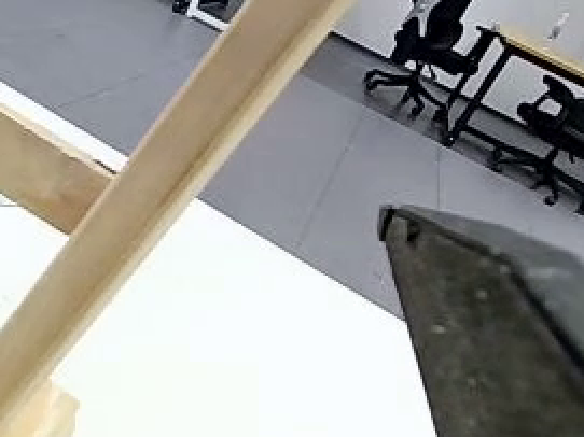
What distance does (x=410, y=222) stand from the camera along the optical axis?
96 millimetres

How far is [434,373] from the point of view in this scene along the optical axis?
9.0 cm

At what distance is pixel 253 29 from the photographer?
5.78 inches

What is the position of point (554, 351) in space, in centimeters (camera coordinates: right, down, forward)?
(2.4, 1.2, 6.8)

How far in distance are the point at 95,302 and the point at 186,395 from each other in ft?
0.518

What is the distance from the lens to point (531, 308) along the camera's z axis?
71 mm

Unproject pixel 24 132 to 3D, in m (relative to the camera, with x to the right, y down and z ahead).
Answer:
(-0.076, -0.024, 0.176)

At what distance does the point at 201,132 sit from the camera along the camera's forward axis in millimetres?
155

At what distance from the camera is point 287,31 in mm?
146

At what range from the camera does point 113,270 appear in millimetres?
167

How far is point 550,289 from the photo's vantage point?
7.2 cm

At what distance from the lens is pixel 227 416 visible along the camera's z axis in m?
0.319

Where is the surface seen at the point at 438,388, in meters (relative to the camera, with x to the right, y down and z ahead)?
(0.018, 0.021, 0.089)

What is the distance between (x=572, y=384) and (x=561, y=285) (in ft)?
0.035
